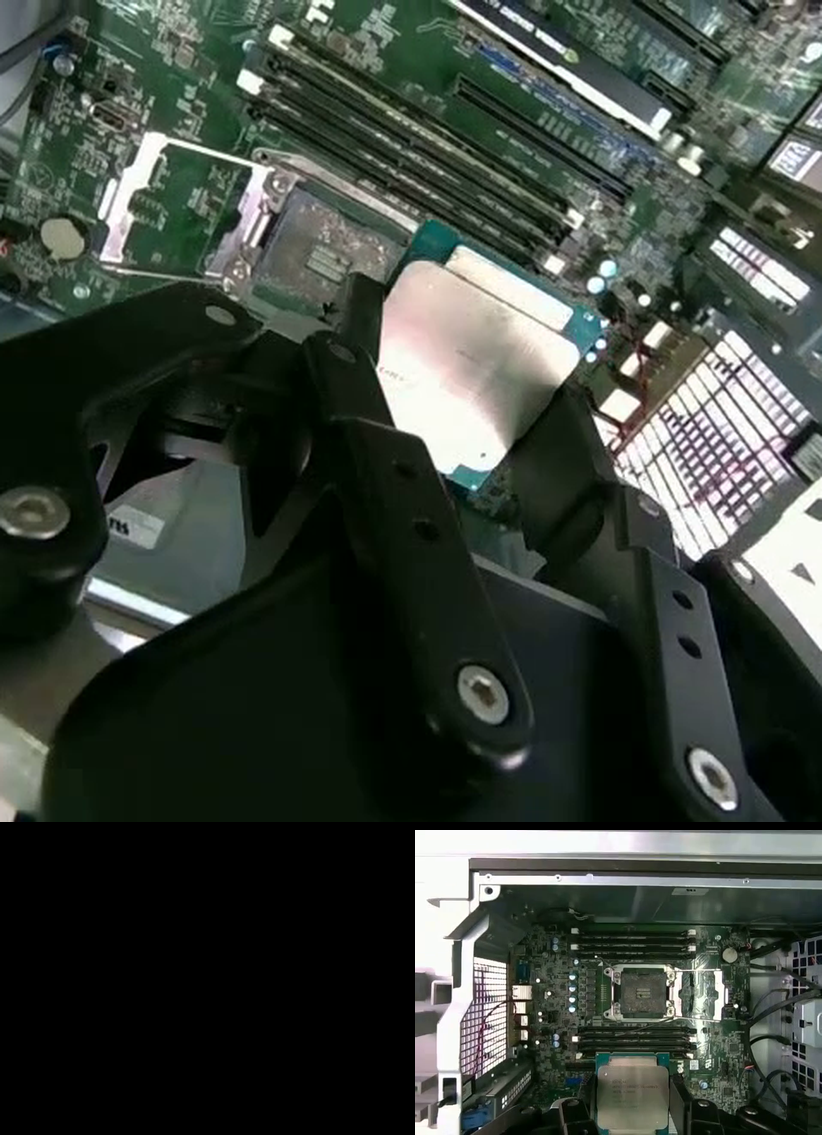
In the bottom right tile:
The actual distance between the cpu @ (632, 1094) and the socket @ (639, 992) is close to 19 centimetres.
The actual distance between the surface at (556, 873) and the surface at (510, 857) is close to 4 centimetres.
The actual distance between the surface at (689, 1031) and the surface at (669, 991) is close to 6 centimetres.
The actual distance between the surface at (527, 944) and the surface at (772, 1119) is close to 31 centimetres.
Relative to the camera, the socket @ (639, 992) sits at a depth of 33 centimetres.
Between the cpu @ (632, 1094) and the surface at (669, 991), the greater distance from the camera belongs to the surface at (669, 991).
